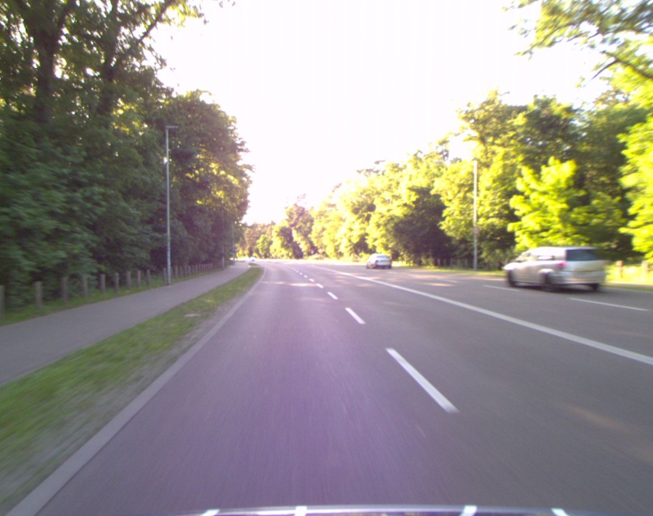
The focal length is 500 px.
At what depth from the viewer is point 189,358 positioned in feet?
27.4

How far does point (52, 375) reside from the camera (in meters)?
7.02

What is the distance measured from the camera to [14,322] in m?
12.2

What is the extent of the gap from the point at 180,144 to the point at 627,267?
29.0 metres

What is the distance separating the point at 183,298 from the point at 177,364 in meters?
11.8

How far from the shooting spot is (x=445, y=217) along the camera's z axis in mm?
48798

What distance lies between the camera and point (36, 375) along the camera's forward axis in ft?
23.0

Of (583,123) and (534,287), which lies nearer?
(534,287)

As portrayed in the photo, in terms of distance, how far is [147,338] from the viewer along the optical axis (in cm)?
992

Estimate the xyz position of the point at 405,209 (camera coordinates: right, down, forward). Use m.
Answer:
(8.11, -5.05, 52.74)

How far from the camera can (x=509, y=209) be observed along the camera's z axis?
121 feet

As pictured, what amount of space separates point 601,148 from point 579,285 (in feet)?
88.2

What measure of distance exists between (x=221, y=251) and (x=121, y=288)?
3016 centimetres

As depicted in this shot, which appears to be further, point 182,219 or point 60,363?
point 182,219

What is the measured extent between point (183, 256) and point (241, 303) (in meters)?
20.0

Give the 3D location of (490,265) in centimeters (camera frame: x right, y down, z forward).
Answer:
(1212, 53, 3811)

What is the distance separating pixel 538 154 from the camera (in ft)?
124

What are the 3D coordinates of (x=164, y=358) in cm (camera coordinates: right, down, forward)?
(-273, 167, 826)

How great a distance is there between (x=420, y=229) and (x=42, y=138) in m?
38.6

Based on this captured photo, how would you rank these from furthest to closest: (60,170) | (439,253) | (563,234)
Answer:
1. (439,253)
2. (563,234)
3. (60,170)

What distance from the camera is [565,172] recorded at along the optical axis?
103 feet

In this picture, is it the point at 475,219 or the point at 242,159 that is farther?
the point at 242,159

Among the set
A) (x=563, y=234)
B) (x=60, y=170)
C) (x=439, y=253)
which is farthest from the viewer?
(x=439, y=253)
